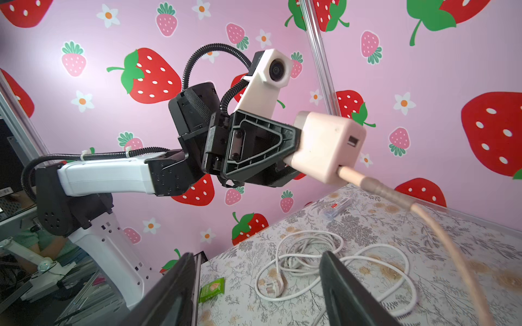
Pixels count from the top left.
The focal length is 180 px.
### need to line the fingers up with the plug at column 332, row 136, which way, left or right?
right

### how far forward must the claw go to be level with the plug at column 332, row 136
4.5 cm

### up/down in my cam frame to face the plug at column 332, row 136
up

